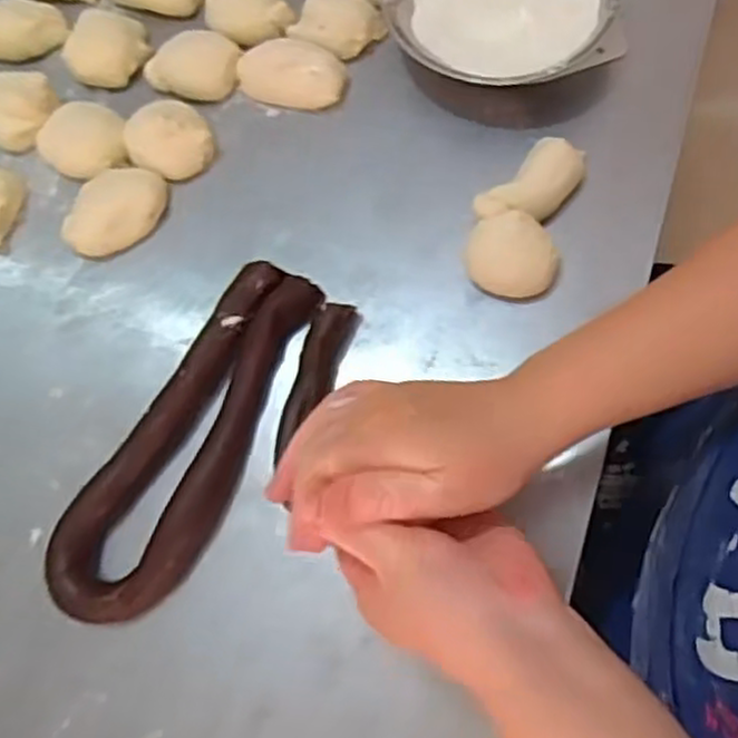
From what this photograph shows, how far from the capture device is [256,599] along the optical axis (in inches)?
22.04

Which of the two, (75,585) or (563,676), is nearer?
(563,676)

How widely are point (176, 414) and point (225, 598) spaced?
12.2cm

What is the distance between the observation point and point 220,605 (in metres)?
0.558

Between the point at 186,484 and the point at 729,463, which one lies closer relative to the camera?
the point at 729,463

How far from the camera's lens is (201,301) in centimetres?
61.8

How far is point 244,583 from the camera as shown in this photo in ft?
1.840

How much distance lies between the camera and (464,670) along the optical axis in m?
0.363

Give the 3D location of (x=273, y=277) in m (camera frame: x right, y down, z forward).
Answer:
(-0.064, -0.068, 0.586)

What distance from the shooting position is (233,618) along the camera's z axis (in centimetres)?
55.8

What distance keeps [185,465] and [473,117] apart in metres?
0.330

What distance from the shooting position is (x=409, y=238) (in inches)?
23.75

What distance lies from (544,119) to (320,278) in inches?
8.55

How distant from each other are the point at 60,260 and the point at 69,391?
0.339 feet

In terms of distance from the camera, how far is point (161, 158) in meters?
0.632

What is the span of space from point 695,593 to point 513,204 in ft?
0.929

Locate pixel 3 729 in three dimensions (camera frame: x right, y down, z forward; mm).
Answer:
(-208, 207, 559)

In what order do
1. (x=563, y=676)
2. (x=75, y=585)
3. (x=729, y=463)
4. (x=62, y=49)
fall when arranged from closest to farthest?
(x=563, y=676)
(x=729, y=463)
(x=75, y=585)
(x=62, y=49)

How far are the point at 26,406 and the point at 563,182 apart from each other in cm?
41.0

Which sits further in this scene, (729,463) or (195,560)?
(195,560)

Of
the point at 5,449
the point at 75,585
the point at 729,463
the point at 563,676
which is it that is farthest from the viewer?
the point at 5,449

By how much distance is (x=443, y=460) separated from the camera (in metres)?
0.385

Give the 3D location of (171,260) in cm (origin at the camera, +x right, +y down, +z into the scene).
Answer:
(-14.3, -8.5, 63.3)
